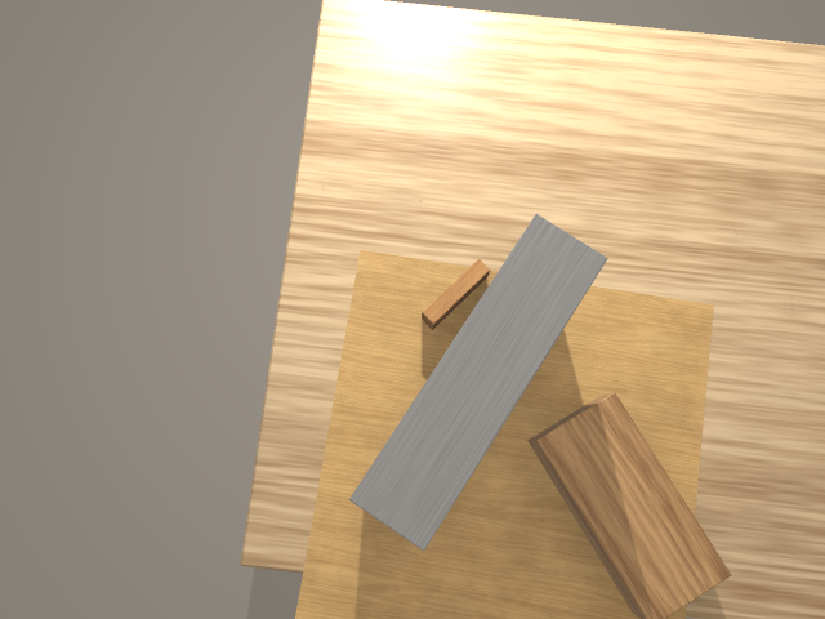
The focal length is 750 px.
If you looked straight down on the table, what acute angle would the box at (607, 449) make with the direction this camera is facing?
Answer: 32 deg.
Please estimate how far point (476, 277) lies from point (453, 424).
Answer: 19.4 centimetres.
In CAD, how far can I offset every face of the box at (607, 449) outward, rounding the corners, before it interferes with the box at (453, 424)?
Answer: 4.0 centimetres.
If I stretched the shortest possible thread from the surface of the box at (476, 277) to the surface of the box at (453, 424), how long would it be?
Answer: 1.0 centimetres.
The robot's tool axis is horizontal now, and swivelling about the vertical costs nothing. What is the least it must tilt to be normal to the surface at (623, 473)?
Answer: 90 deg.
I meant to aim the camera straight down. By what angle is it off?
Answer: 10 deg.
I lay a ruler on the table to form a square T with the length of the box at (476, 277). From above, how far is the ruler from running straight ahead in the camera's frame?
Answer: 44 deg.
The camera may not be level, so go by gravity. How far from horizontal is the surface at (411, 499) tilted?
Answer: 0 deg.
